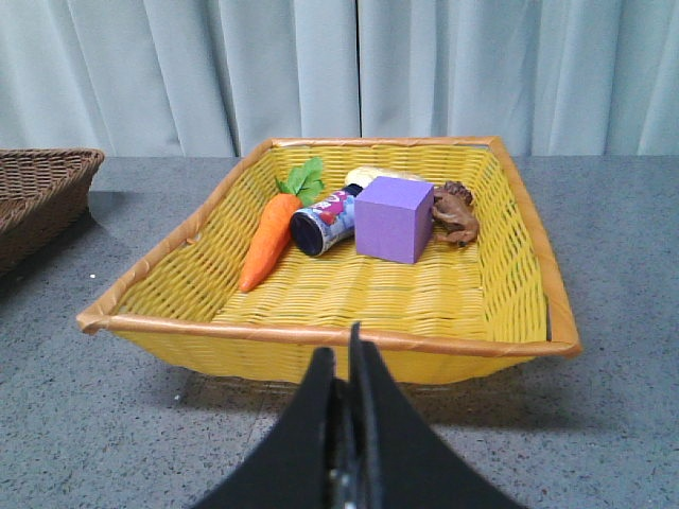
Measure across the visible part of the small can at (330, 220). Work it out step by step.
True size: about 4.1 cm
Opposite edges: (321, 201), (340, 239)
Size in the image = sqrt((340 - 321)^2 + (239 - 201)^2) = 42 px
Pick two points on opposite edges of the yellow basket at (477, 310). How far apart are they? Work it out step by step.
True size: about 29.5 cm
Opposite edges: (136, 263), (554, 259)
Size in the image = sqrt((554 - 136)^2 + (263 - 259)^2) = 418 px
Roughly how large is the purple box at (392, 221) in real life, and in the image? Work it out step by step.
True size: about 8.0 cm
Opposite edges: (387, 259), (398, 178)
Size in the image = sqrt((398 - 387)^2 + (259 - 178)^2) = 82 px
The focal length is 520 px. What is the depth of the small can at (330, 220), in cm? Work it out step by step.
Distance = focal length * true size / size in the image = 520 * 4.1 / 42 = 50.8 cm
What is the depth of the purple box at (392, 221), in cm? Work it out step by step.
Distance = focal length * true size / size in the image = 520 * 8.0 / 82 = 50.7 cm
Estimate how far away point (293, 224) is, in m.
0.508
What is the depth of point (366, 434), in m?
0.079
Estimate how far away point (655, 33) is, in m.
0.655
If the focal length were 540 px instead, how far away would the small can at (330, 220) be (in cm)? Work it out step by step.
Distance = focal length * true size / size in the image = 540 * 4.1 / 42 = 52.7 cm
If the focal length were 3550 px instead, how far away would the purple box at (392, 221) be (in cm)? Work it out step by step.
Distance = focal length * true size / size in the image = 3550 * 8.0 / 82 = 346.3 cm
